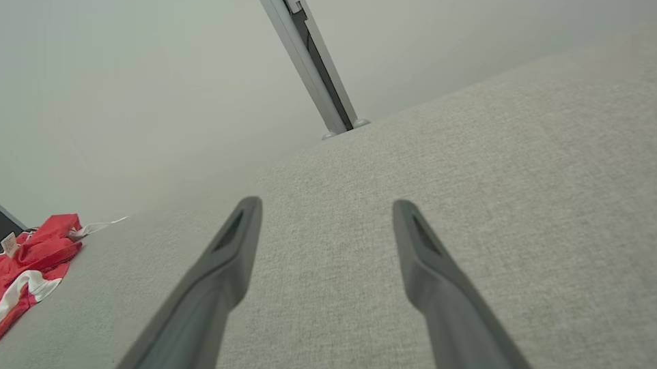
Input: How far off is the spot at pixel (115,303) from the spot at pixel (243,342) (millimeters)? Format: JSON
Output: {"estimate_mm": 192}
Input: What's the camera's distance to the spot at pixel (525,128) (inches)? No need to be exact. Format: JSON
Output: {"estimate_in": 10}
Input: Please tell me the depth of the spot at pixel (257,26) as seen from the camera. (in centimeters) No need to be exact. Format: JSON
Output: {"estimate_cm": 63}
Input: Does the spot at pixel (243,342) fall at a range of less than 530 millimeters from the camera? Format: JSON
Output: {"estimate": true}
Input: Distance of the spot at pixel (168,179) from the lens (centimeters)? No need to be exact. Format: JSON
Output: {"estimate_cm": 85}
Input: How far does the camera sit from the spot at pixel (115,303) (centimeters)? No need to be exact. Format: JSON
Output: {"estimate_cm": 33}
